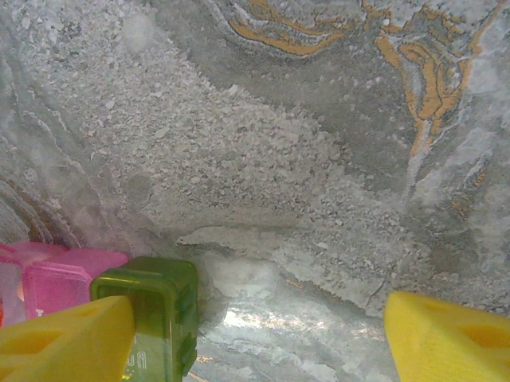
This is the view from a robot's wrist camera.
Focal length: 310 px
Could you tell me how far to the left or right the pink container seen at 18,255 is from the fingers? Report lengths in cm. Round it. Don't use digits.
left by nine centimetres
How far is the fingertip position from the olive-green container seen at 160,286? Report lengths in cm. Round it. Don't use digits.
three centimetres
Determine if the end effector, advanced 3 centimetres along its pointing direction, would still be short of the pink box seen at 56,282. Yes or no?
no
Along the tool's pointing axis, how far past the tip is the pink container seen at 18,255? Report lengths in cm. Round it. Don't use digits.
two centimetres
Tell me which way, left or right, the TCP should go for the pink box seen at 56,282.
left
